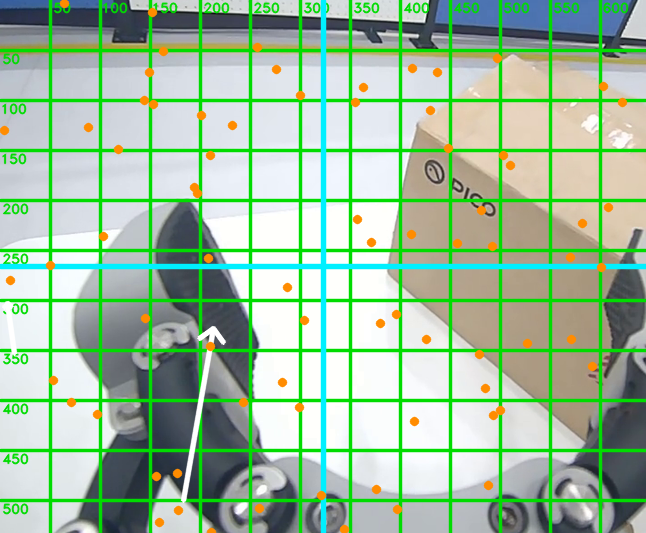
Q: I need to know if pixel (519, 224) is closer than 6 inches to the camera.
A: no
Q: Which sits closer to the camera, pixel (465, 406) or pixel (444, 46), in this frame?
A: pixel (465, 406)
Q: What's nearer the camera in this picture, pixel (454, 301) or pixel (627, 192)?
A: pixel (627, 192)
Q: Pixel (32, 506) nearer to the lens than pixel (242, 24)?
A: yes
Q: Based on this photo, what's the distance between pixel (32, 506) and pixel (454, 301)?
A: ~12.0 inches
